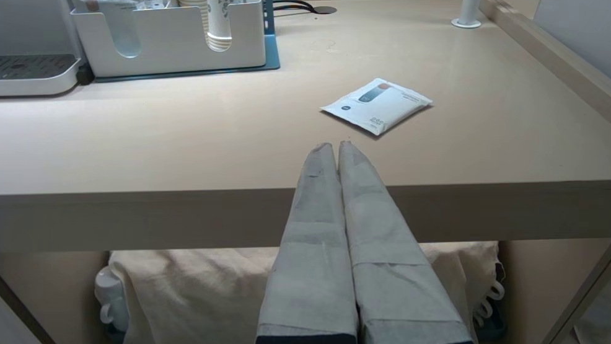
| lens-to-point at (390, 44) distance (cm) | 74 |
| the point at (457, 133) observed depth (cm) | 51 |
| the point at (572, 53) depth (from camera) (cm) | 63 |
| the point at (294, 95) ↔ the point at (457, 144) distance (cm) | 24 |
